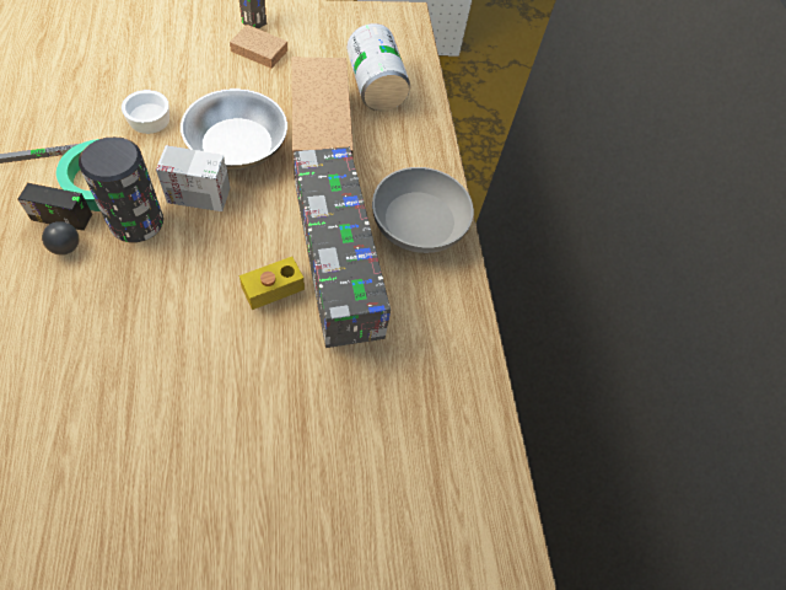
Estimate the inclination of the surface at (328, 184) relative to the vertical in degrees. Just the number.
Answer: 90
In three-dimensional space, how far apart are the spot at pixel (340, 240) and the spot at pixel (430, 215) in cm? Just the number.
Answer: 16
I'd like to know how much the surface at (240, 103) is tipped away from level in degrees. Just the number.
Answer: 55
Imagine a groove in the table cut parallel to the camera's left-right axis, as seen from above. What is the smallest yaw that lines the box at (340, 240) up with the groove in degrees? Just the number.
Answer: 77
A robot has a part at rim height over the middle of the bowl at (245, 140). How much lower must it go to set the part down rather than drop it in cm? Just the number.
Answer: 3
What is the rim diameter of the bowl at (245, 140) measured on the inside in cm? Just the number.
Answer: 13
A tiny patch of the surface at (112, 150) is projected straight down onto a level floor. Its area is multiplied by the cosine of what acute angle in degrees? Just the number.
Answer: 0
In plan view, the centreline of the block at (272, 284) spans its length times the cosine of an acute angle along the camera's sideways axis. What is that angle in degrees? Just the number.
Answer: 28
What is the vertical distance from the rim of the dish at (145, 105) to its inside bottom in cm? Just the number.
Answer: 2
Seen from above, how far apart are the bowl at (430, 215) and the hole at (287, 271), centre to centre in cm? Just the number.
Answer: 20
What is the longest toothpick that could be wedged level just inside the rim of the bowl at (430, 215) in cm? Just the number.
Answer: 13
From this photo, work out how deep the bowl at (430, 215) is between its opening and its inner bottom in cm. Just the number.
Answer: 3
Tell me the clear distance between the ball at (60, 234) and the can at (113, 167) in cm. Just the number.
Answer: 3
